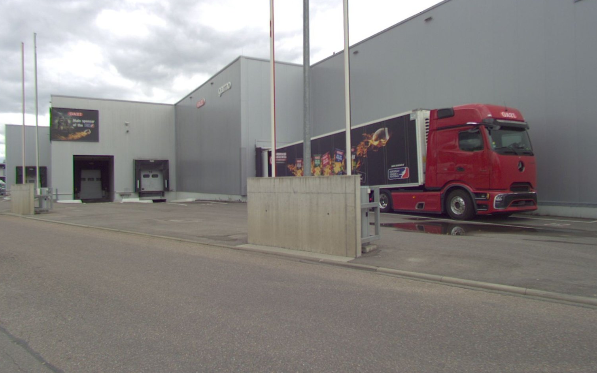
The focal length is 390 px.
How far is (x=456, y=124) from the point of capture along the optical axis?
13.6 meters

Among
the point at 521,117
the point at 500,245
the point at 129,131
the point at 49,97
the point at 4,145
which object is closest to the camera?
the point at 500,245

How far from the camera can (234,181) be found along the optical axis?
2684 cm

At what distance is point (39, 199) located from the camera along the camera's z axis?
57.8 feet

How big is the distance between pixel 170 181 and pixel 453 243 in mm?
36443

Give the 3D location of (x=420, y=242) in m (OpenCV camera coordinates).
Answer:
(2.57, 1.15, 8.63)

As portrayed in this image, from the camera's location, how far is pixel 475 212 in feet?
43.8

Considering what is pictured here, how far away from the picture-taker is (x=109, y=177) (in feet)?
142

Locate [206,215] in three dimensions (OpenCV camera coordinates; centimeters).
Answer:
(-394, 123, 1670)

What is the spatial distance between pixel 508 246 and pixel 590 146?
8.68m

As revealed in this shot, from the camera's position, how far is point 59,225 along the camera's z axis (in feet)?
44.4

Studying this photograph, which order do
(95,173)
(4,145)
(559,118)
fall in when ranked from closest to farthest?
1. (559,118)
2. (95,173)
3. (4,145)

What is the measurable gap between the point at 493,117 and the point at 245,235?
884 cm

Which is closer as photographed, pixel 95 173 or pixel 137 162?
pixel 137 162

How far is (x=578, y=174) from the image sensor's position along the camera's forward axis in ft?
46.9

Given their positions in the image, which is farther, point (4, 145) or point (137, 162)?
point (4, 145)

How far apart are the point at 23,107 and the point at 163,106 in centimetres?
2208

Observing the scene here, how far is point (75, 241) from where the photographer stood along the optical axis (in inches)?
392

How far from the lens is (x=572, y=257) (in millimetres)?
6771

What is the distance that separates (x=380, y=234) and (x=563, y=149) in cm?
1078

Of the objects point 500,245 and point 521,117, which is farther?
point 521,117

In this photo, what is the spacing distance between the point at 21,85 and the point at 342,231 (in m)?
19.3

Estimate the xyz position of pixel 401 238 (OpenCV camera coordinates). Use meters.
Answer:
(2.30, 1.14, 9.09)
